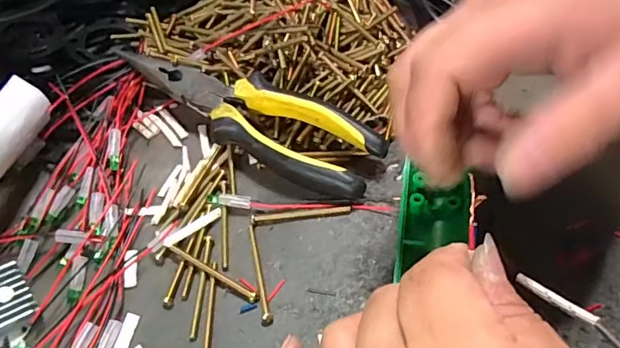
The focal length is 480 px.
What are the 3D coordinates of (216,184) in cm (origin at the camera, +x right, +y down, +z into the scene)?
(-5.6, 0.7, 29.0)

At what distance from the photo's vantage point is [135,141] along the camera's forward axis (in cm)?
31.9

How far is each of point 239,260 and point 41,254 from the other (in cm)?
11.6

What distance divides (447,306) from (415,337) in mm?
12

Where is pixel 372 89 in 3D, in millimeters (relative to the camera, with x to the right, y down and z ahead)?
(41, -55, 317)

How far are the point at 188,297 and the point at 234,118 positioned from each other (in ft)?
0.346

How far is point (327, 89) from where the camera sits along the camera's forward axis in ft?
1.013

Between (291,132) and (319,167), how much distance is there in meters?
0.047

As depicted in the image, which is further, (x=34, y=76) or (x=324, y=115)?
(x=34, y=76)

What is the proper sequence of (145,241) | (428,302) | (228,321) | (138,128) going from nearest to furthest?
1. (428,302)
2. (228,321)
3. (145,241)
4. (138,128)

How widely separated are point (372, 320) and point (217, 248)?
0.462 ft

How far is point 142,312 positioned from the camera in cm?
25.0

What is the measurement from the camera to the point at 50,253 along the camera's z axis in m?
0.275

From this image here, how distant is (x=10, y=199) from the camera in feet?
0.994

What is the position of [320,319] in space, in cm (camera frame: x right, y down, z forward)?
(0.5, 7.3, 23.8)

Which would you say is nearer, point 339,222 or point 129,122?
point 339,222

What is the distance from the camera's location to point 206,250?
0.865 feet

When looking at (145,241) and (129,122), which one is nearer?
(145,241)

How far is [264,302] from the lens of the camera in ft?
0.800

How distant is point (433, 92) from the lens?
16.4 centimetres

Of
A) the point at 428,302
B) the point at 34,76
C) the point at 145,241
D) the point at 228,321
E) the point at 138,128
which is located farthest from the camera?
the point at 34,76

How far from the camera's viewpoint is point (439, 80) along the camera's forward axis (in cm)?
16.3

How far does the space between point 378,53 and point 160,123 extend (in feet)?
0.491
